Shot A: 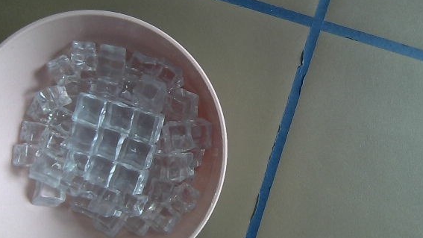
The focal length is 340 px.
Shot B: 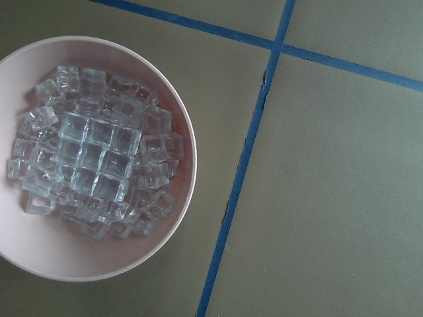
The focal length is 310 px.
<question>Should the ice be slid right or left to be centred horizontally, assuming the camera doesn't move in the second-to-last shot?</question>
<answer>Right</answer>
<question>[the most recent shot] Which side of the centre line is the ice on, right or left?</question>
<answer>Left</answer>
